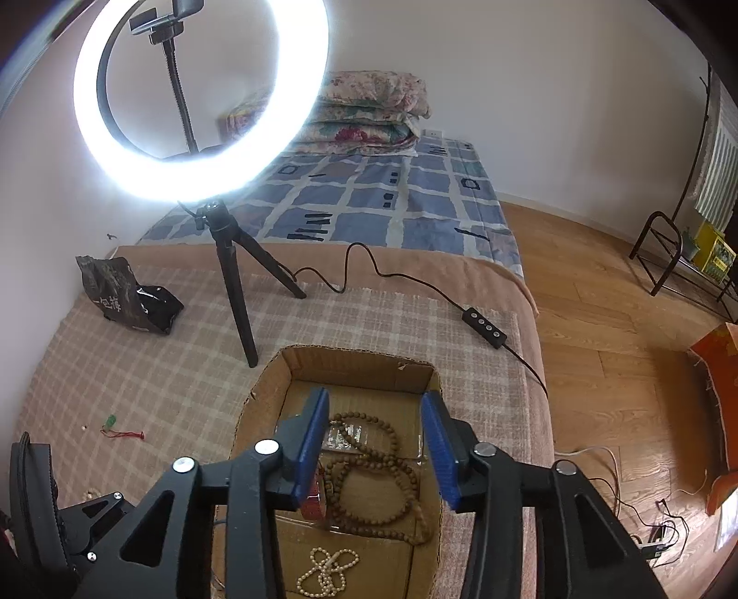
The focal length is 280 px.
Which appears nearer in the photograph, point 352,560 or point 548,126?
point 352,560

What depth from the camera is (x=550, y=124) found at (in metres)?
0.953

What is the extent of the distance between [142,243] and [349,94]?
779 millimetres

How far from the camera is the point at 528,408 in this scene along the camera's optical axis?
0.991 feet

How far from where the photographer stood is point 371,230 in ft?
1.823

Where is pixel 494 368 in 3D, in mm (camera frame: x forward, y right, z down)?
(332, 155, 61)

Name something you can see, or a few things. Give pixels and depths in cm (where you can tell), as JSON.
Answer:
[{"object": "ring light", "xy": [203, 97]}, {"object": "pearls", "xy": [328, 572]}, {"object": "black bag", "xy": [125, 295]}, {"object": "wooden floor", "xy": [614, 369]}, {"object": "brown beads", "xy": [369, 479], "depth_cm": 24.6}]

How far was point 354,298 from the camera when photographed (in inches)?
16.15

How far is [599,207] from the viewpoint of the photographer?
1.177 m

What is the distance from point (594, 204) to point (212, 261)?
6.068ft

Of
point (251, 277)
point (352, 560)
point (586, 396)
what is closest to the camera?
point (352, 560)

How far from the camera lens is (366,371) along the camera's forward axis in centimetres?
29.1

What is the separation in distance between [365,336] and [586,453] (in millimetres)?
672

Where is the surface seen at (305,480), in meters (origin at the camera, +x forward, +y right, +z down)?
(0.067, -0.018, 0.043)

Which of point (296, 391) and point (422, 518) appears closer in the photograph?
point (422, 518)

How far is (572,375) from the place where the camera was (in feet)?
2.216

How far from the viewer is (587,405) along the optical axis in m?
0.609

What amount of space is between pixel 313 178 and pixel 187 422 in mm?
722
